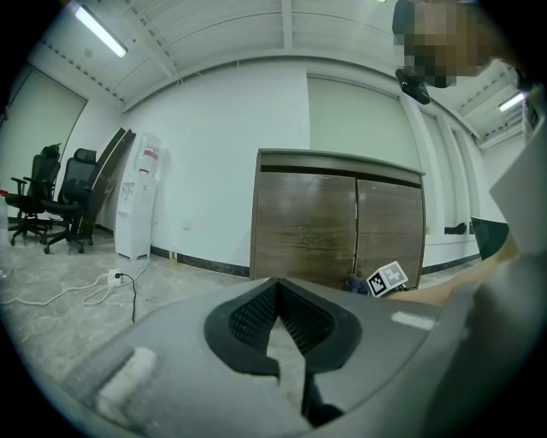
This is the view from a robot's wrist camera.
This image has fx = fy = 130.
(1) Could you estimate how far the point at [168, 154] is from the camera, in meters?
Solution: About 1.115m from the camera.
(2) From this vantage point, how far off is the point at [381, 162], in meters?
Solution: Its depth is about 0.410m.
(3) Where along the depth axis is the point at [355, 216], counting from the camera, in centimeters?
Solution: The point at [355, 216] sits about 42.3cm away.
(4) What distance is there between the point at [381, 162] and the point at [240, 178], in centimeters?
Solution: It's about 94.6cm.
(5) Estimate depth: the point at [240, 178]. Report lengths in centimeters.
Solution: The point at [240, 178] sits about 102.4cm away.
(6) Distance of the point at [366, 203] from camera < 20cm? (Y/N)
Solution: N
